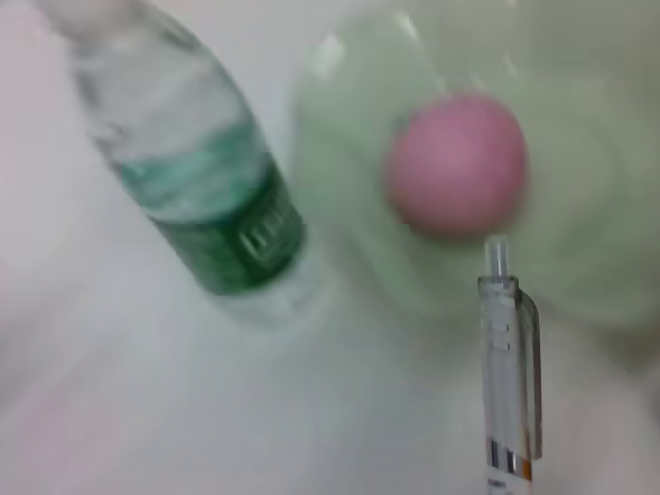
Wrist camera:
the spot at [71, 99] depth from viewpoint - 47 centimetres
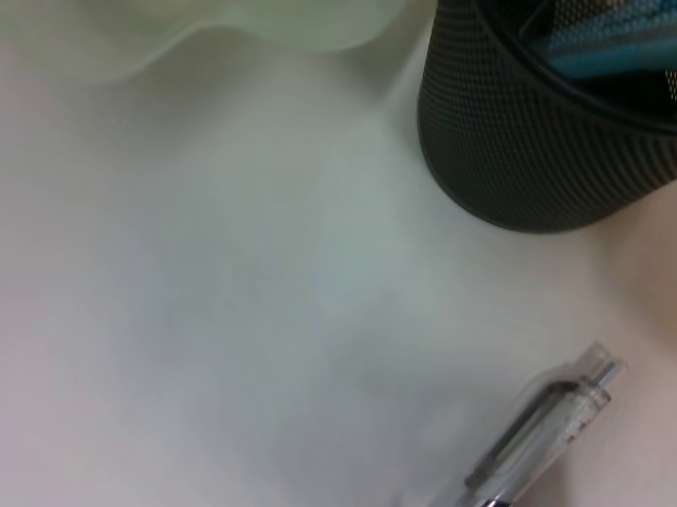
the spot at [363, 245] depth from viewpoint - 21 centimetres
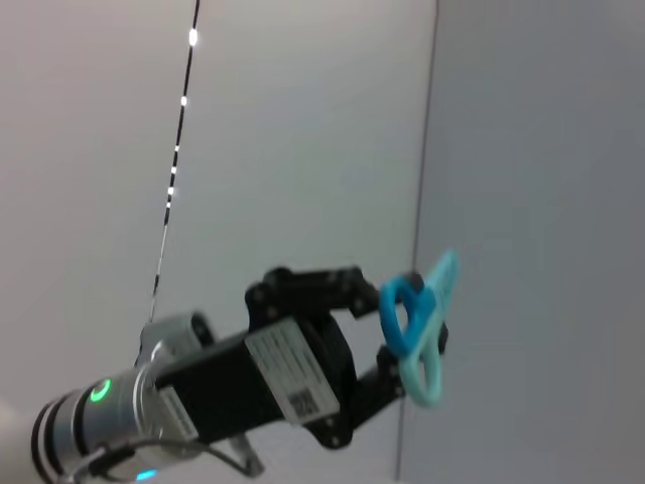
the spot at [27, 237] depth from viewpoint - 69 centimetres
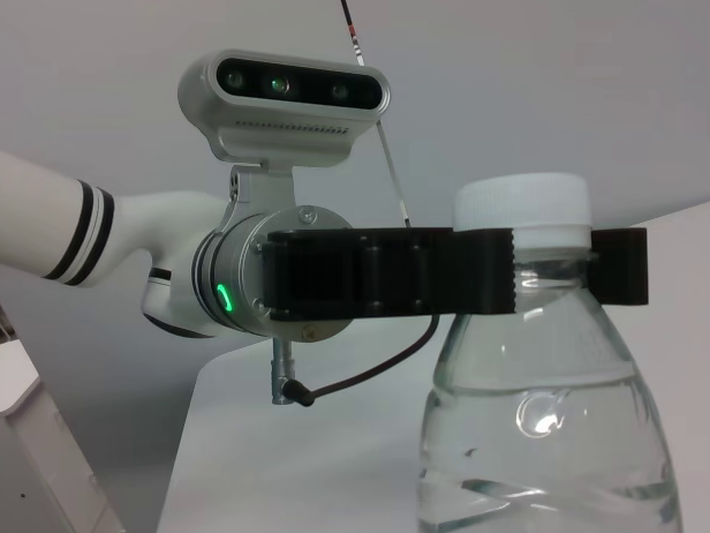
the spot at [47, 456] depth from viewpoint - 136 centimetres
